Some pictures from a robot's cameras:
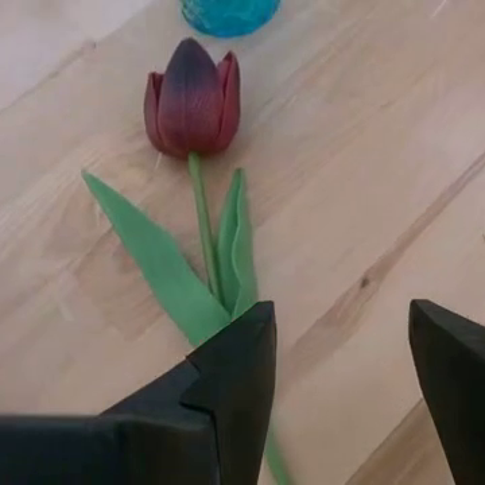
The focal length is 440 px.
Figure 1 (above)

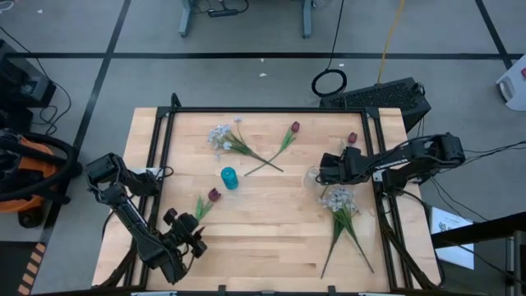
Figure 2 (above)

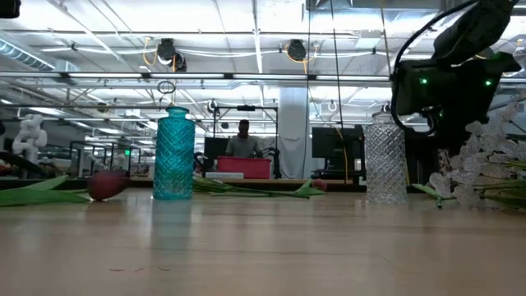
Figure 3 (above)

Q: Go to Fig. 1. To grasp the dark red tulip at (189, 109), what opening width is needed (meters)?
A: roughly 0.041 m
